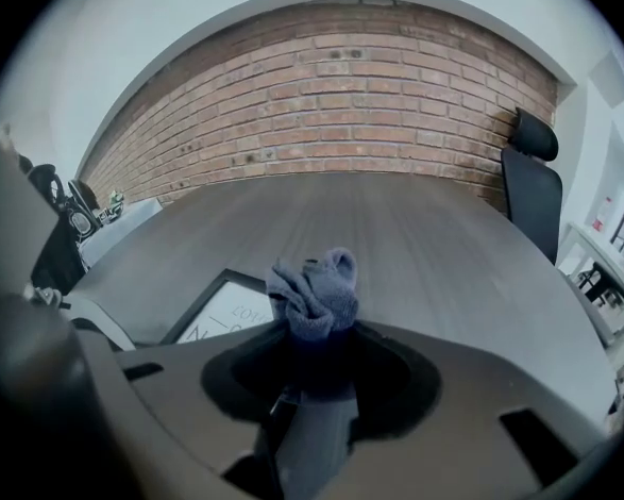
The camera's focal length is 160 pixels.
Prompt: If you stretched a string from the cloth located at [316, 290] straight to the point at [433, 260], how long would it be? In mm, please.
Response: ~198 millimeters

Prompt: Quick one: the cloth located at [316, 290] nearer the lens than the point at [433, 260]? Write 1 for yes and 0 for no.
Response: 1

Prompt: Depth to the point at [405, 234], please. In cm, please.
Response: ~25 centimeters

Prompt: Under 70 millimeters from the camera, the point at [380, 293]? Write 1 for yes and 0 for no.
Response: 0

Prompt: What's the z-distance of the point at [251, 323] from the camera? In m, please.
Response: ~0.15 meters

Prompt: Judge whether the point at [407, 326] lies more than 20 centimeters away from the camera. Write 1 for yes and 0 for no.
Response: 0

